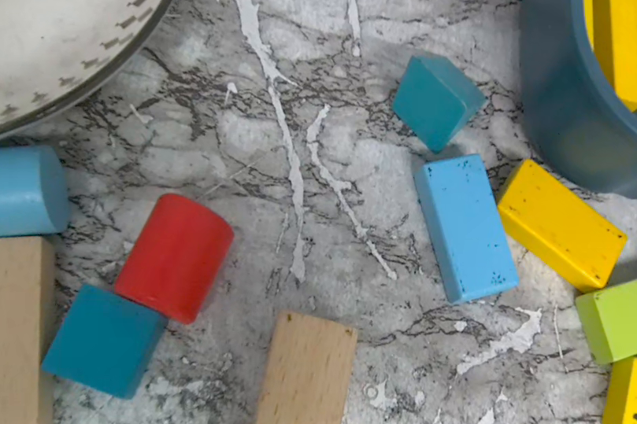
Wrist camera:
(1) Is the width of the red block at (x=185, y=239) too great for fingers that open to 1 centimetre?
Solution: yes
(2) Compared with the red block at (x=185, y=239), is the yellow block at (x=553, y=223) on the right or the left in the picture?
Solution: right
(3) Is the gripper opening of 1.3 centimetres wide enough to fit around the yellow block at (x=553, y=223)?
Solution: no
